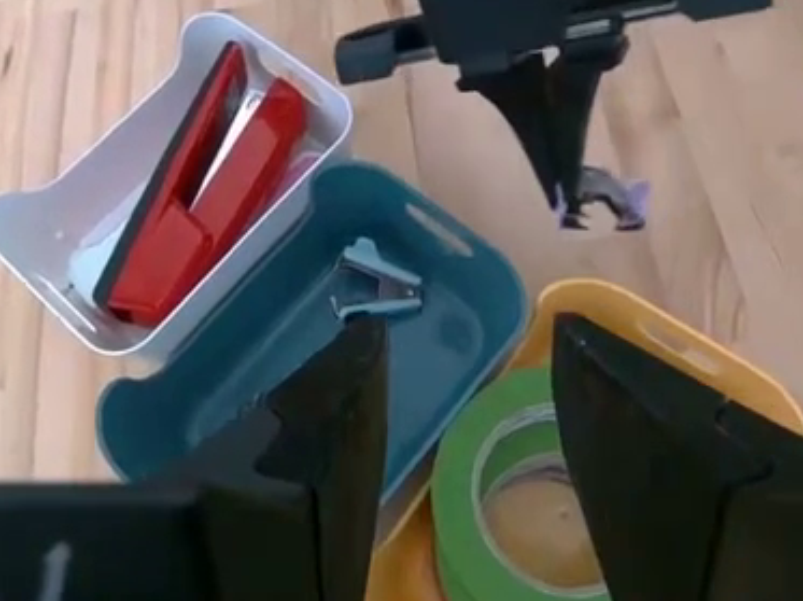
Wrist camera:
Along where the gripper points, the separation between its tips and the red stapler located at (x=201, y=175) is 29.6 centimeters.
The red stapler located at (x=201, y=175) lies to the gripper's left.
